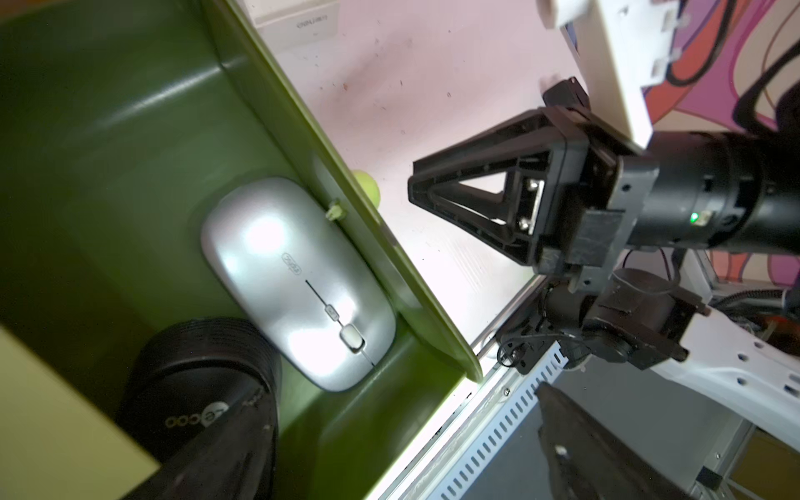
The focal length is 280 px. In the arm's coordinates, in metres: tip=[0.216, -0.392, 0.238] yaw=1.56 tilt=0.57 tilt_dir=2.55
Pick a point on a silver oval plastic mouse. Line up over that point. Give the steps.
Silver oval plastic mouse: pixel (290, 268)
Going straight down, the gripper lands at: (356, 334)
Offset right in the image ≈ -0.037 m
Offset up in the image ≈ 0.040 m
Image right, in the arm's axes = (cos(yaw), sin(yaw)) = (cos(1.56), sin(1.56)) = (0.011, 1.000)
Image up, in the arm's axes = (-sin(yaw), cos(yaw)) = (-1.000, 0.011)
Move = offset right · image right + offset up · image up = -0.037 · (0.011, 1.000) + 0.040 · (-1.000, 0.011) = (-0.040, -0.037) m
Goal = tip + move = (0.216, -0.392) + (-0.040, -0.037) = (0.176, -0.429) m
Distance to move = √((-0.040)² + (-0.037)²) = 0.054 m
Lined up already (within 0.02 m)? 0.054 ≥ 0.02, so no
